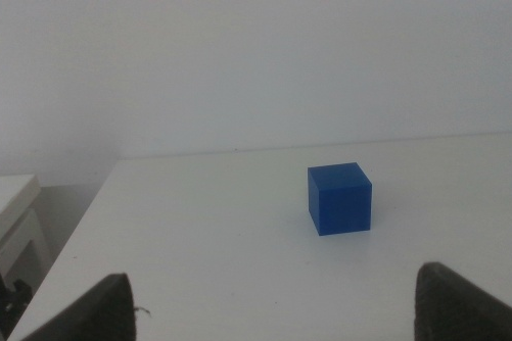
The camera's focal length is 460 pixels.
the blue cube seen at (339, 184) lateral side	Right.
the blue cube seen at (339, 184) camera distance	42.6 cm.
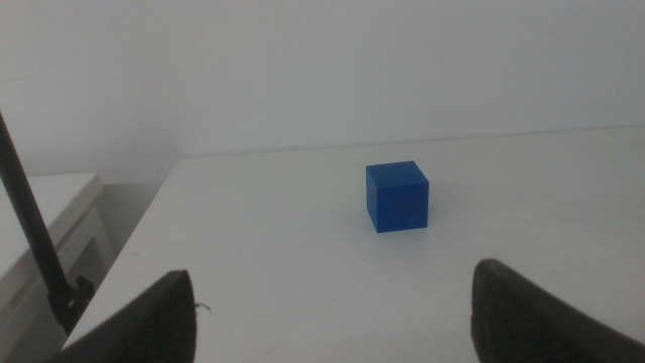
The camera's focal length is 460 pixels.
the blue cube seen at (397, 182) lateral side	Right.
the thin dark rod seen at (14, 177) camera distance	41.1 cm.
